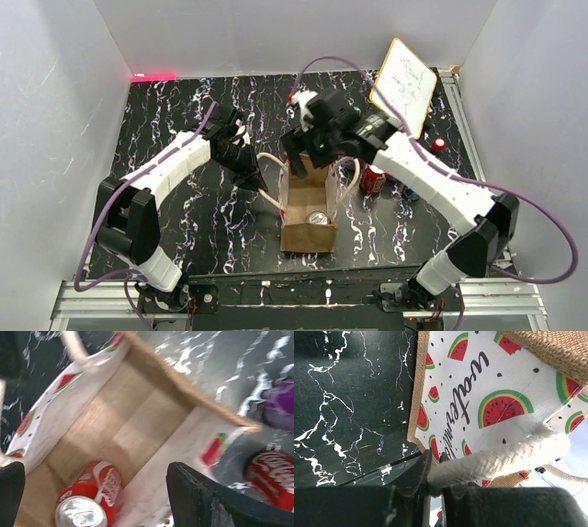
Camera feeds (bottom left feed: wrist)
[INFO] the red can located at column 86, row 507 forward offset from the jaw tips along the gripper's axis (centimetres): 3
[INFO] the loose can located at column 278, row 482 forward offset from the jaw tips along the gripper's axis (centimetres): 5
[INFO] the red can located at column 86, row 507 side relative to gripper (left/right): left
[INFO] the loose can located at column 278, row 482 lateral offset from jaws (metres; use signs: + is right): 0.18
